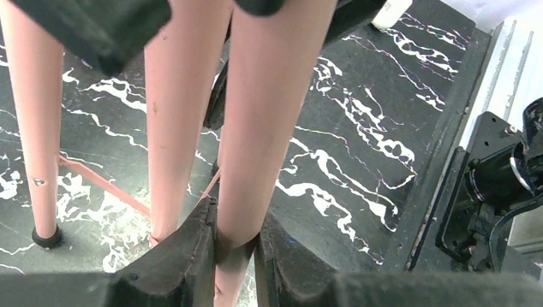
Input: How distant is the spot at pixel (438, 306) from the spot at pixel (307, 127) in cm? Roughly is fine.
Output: Roughly 37 centimeters
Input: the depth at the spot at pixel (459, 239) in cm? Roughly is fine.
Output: Roughly 39 centimeters
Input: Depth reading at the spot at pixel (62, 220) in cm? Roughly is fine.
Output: Roughly 29 centimeters
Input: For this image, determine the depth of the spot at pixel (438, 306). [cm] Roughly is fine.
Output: Roughly 3 centimeters
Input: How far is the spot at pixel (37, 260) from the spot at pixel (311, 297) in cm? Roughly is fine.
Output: Roughly 31 centimeters
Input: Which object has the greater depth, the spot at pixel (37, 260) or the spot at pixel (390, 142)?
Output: The spot at pixel (390, 142)
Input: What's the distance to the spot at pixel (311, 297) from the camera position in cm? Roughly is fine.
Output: Roughly 4 centimeters
